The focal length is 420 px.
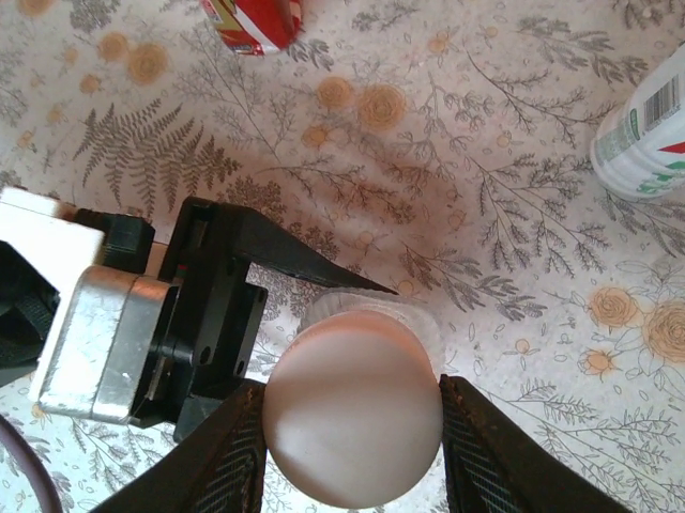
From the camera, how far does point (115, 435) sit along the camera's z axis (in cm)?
32.2

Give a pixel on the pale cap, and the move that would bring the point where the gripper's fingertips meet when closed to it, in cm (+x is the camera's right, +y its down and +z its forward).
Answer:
(353, 406), offset (0.0, -0.1, -0.8)

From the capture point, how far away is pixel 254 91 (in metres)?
0.34

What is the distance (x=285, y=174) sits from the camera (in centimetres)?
33.0

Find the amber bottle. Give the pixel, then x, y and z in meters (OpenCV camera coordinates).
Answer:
(252, 19), at (-0.067, -0.176, 0.302)

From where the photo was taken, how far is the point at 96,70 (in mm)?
374

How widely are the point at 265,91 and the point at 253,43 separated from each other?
0.04 metres

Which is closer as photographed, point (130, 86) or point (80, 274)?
point (80, 274)

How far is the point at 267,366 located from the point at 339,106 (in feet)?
0.69

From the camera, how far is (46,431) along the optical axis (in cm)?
33.2

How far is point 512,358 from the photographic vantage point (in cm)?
28.5

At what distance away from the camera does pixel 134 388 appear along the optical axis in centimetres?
11.2

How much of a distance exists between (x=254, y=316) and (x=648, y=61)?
328 mm

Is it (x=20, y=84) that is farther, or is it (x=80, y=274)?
(x=20, y=84)

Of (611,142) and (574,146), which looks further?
(574,146)

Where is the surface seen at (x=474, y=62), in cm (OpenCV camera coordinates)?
(10.0, -15.3, 31.8)

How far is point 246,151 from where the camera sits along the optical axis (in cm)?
33.9

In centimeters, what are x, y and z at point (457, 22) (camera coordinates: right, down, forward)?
(8.9, -18.7, 32.5)

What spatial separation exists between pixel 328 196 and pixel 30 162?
0.28 m
